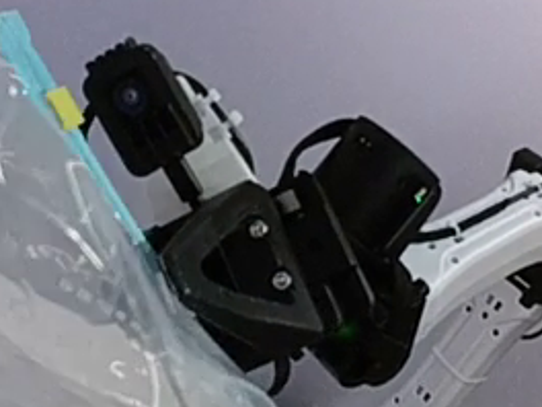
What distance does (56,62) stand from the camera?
811 mm

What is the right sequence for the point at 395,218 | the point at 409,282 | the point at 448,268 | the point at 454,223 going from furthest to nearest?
1. the point at 454,223
2. the point at 448,268
3. the point at 409,282
4. the point at 395,218

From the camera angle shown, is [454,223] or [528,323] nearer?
[454,223]

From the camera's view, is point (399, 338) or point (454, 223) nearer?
point (399, 338)

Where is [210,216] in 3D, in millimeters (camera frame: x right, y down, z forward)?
(-21, 5, 247)

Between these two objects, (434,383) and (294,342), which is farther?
(434,383)

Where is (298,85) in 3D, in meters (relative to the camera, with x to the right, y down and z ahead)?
(0.031, -0.132, 0.776)

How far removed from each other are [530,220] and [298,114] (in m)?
0.357

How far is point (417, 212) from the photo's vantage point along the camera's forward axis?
35.8 centimetres

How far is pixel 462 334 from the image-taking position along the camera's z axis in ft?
1.966

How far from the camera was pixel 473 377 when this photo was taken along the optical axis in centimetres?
59.6

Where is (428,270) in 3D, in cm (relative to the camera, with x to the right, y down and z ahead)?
(9.9, 4.3, 43.7)

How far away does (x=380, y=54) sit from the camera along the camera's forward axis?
29.68 inches

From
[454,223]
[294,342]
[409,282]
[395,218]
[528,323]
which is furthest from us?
[528,323]

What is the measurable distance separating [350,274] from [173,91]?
103mm

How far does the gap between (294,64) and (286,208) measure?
51.0 cm

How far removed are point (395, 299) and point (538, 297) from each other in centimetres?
24.2

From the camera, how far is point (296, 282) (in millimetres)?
272

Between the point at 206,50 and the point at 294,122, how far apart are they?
5.12 inches

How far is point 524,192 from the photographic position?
1.670ft

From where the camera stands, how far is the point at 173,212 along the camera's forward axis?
30.1 centimetres

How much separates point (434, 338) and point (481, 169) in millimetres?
197

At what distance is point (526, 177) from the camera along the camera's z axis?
0.523 m
